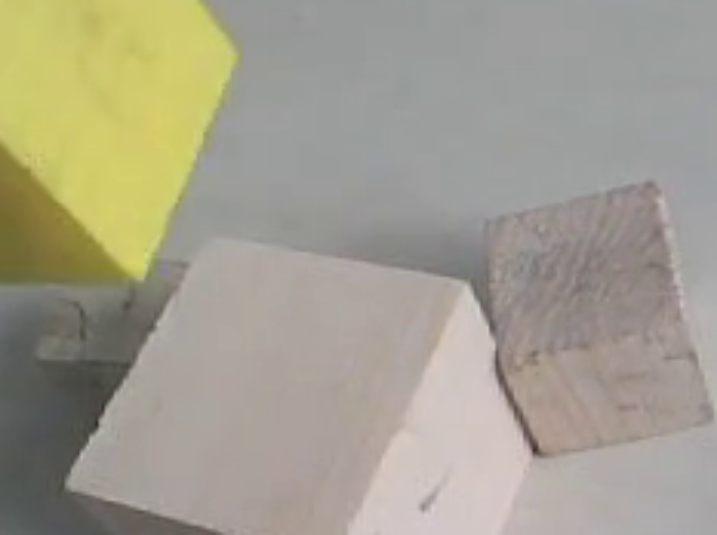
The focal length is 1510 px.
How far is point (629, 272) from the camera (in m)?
0.399
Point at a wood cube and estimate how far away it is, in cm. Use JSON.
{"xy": [306, 456], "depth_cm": 35.8}
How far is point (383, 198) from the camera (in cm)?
51.0
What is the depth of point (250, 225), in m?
0.522
